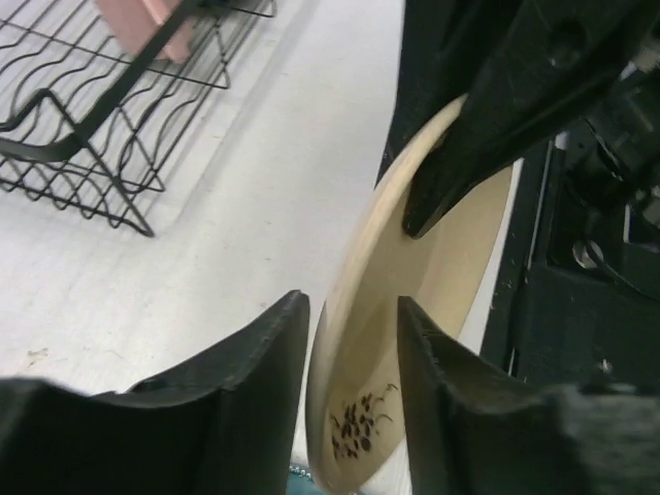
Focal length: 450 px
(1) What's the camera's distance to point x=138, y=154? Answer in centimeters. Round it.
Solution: 46 centimeters
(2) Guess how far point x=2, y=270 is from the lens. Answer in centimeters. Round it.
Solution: 41 centimeters
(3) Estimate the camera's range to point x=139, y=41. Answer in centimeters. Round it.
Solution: 46 centimeters
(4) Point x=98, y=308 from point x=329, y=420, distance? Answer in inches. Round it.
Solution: 13 inches
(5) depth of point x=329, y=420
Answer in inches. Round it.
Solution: 6 inches
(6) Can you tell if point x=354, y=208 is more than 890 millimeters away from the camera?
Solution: no
